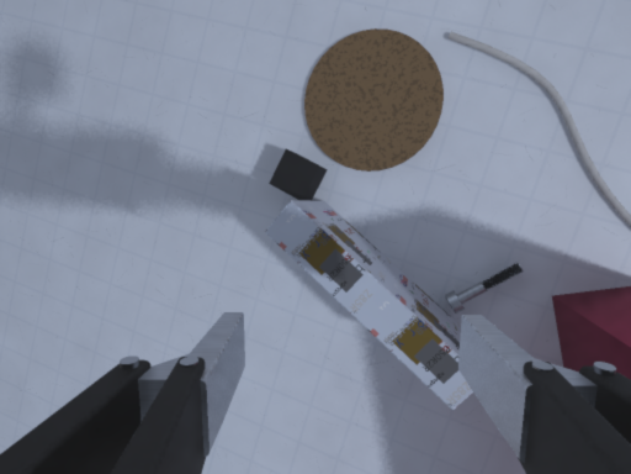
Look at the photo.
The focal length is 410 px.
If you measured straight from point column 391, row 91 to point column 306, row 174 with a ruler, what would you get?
3 inches

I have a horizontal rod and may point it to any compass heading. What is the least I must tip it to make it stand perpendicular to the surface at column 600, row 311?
0 degrees

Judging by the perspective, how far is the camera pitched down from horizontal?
76 degrees

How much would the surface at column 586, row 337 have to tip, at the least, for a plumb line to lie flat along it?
0 degrees

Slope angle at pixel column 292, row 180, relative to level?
0 degrees

